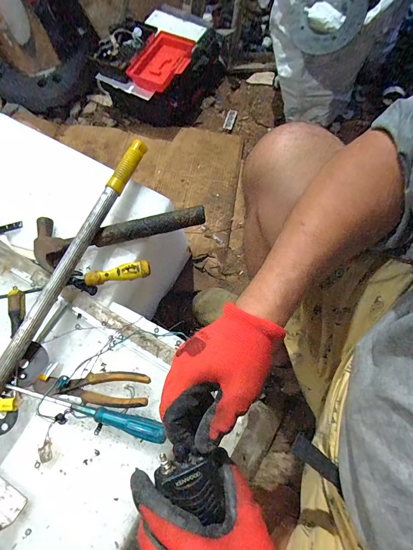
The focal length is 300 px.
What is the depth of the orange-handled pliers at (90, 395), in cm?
44.8
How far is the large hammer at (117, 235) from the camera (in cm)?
52.7
